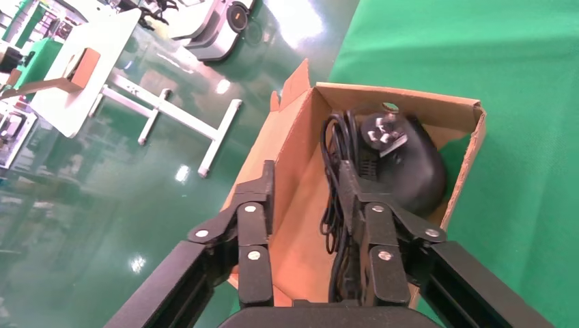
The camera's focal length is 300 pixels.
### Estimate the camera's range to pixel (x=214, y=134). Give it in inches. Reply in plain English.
Pixel (x=214, y=134) sits 64.5 in from the camera.

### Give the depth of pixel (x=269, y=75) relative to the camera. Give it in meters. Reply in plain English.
Pixel (x=269, y=75) is at a depth of 1.675 m.

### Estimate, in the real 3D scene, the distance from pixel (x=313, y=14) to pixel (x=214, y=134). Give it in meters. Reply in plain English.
Going straight from pixel (x=313, y=14) to pixel (x=214, y=134) covers 0.868 m.

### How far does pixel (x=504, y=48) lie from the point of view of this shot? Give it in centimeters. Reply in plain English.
Relative to the camera, pixel (x=504, y=48) sits at a depth of 28.4 cm.

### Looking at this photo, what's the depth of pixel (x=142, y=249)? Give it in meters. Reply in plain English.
The estimated depth of pixel (x=142, y=249) from the camera is 1.704 m.

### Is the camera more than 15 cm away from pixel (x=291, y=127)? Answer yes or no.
yes

